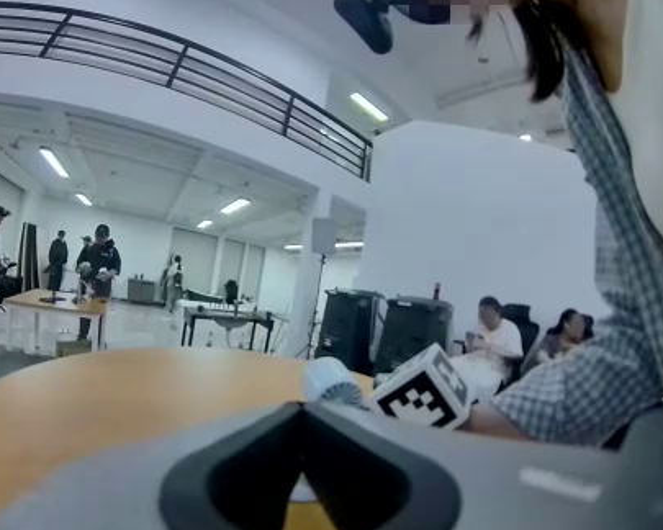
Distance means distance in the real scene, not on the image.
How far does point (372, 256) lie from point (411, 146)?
53.41 inches

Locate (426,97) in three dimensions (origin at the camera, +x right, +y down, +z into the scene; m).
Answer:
(1.383, -2.327, 3.119)

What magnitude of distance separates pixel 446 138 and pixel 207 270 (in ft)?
14.350

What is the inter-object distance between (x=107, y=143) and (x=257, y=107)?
167.0 cm

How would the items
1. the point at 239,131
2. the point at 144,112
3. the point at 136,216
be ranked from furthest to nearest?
the point at 136,216 > the point at 239,131 > the point at 144,112

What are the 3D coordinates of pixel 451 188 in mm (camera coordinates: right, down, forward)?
(1207, -764, 2410)

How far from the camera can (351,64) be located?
8.673 feet

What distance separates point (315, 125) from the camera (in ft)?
8.952

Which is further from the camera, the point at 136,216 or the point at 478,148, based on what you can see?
the point at 136,216

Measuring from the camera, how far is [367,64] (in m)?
2.669

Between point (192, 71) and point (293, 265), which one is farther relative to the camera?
point (293, 265)

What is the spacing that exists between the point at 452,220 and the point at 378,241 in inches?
32.07

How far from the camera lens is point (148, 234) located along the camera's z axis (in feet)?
12.723

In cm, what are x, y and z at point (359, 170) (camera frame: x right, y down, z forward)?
(38.4, -123.6, 321.7)

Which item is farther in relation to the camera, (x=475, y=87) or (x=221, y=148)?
(x=475, y=87)

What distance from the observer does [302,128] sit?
8.693 feet

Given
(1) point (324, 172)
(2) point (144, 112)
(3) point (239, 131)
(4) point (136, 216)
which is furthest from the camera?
(4) point (136, 216)

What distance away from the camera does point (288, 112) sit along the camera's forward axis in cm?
243.4

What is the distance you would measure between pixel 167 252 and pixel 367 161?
12.705ft

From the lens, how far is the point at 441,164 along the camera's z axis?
8.237 ft

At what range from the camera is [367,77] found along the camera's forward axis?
2757 mm

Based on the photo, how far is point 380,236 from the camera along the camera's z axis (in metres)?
2.824

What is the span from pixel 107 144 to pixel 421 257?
11.549 ft
